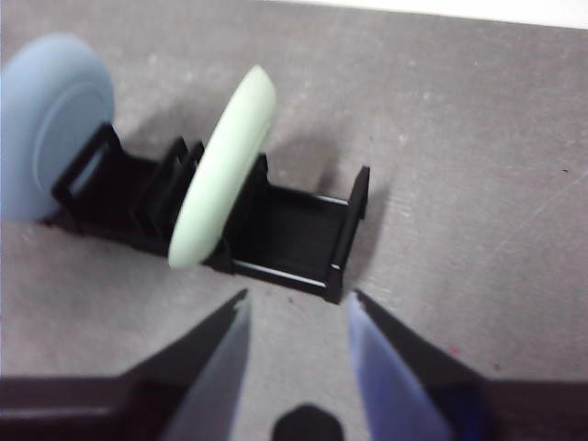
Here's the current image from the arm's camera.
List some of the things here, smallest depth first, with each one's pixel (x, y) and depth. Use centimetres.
- light green plate: [237, 139], 29.7 cm
- blue plate: [56, 91], 37.2 cm

